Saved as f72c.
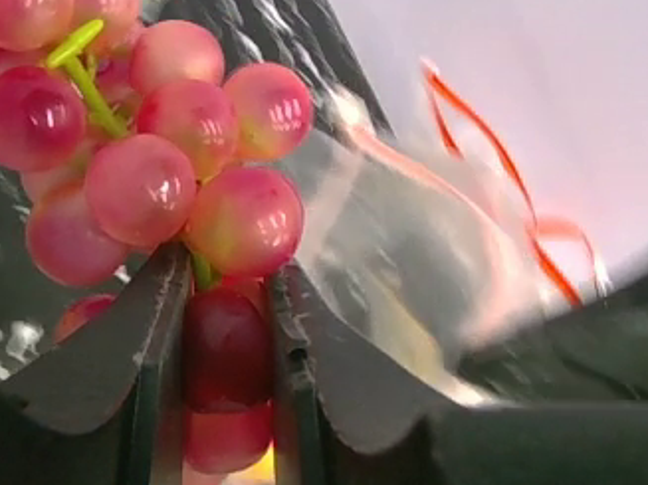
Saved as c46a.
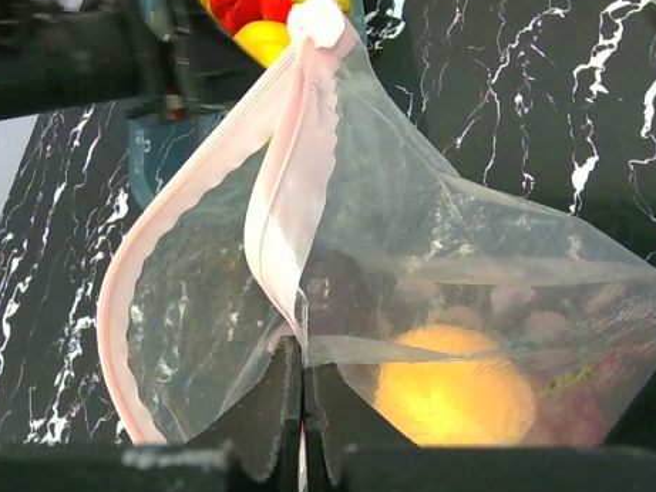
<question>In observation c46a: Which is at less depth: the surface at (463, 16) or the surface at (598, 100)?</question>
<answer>The surface at (598, 100)</answer>
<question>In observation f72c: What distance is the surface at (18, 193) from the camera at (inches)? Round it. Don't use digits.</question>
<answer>Seventeen inches</answer>
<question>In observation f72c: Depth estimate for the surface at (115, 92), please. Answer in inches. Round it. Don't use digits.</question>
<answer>Six inches</answer>
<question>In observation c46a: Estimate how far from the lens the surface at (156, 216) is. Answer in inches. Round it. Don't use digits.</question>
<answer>Seven inches</answer>
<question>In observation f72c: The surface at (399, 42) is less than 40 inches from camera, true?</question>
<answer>Yes</answer>
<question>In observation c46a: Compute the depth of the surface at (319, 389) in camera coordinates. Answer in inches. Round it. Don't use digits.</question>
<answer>Four inches</answer>
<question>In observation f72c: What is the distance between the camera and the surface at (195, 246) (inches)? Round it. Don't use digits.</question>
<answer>Five inches</answer>
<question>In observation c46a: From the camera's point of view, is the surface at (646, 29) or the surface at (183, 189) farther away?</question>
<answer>The surface at (646, 29)</answer>
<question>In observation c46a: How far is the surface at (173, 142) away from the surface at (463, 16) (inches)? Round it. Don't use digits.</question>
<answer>Twelve inches</answer>
